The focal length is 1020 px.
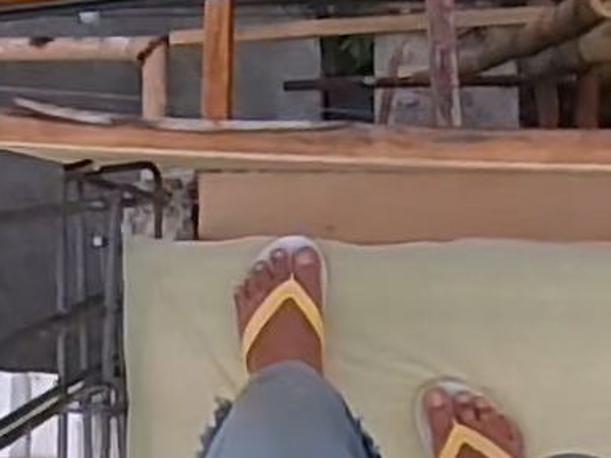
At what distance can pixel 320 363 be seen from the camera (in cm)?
126.2

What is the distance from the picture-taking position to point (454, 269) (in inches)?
49.43

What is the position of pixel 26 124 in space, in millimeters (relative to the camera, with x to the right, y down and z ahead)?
(-338, -125, 1207)

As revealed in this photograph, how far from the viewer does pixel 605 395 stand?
49.14 inches

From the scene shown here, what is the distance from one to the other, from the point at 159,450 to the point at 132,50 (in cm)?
150.8

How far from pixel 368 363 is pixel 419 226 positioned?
1.309 ft

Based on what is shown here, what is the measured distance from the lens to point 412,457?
4.205 feet

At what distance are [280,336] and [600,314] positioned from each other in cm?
37.8

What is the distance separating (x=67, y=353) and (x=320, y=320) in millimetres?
336

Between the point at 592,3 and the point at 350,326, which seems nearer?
the point at 350,326

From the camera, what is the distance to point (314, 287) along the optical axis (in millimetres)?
1286

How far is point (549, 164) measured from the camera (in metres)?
1.118

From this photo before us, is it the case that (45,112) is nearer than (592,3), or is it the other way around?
(45,112)

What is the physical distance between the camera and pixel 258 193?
1640 mm

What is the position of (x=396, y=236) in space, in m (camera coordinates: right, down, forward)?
(0.145, 0.010, 1.643)

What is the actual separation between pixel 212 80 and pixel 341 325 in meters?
0.519

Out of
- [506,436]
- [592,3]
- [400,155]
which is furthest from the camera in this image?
[592,3]

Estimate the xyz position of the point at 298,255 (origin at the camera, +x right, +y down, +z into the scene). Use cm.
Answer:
(-1.0, 3.2, 127.8)

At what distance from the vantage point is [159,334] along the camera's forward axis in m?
1.306

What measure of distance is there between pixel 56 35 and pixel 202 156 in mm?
1493

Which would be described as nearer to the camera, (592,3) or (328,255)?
(328,255)

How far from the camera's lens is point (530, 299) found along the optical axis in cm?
124.2

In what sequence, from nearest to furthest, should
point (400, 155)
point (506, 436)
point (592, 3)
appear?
point (400, 155)
point (506, 436)
point (592, 3)
